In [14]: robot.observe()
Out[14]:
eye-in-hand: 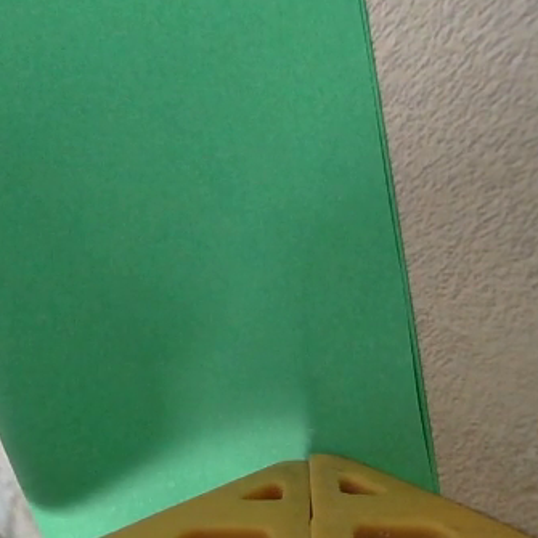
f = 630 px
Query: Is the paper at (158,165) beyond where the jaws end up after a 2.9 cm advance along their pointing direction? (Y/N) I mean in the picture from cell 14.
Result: N
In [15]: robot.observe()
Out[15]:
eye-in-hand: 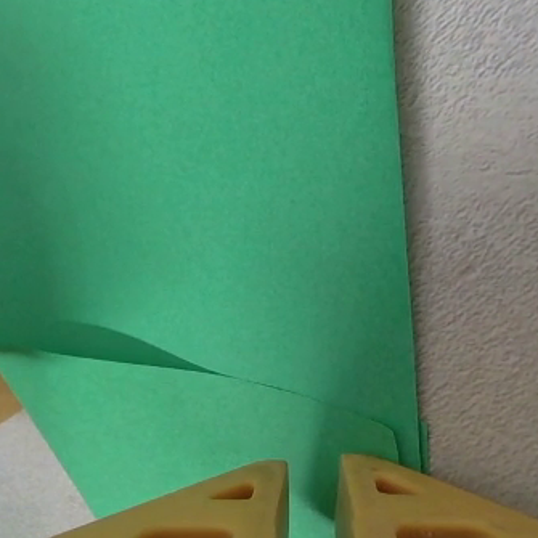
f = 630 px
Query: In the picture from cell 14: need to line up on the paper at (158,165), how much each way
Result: The offset is 2.3 cm left and 4.3 cm up.
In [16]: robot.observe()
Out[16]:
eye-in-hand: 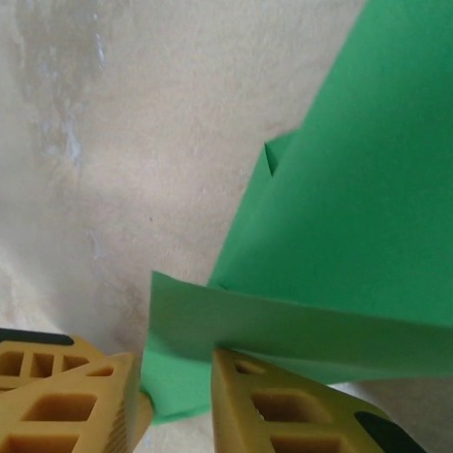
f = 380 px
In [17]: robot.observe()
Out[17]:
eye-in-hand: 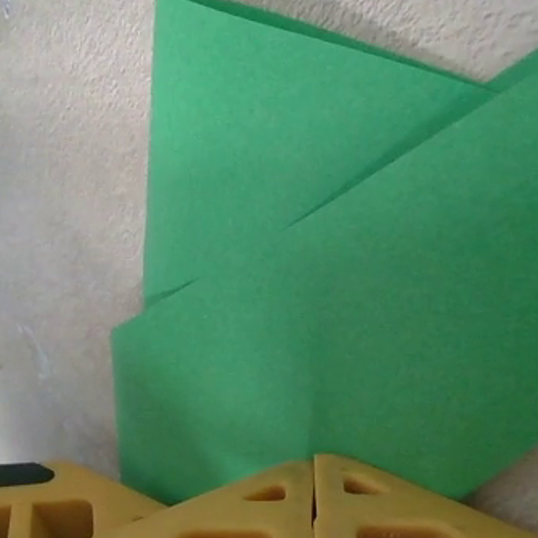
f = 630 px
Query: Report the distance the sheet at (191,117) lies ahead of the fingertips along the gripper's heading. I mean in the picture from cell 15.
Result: 2.7 cm ahead.
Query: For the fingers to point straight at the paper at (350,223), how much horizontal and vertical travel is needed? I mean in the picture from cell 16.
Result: Shift 3.4 cm right and 4.0 cm up.
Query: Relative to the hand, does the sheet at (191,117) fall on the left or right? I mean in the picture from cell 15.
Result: Left!
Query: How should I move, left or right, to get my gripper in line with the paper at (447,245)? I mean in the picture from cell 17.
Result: My answer: right.
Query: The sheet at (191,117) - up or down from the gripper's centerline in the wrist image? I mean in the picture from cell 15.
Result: Up, in the camera frame.
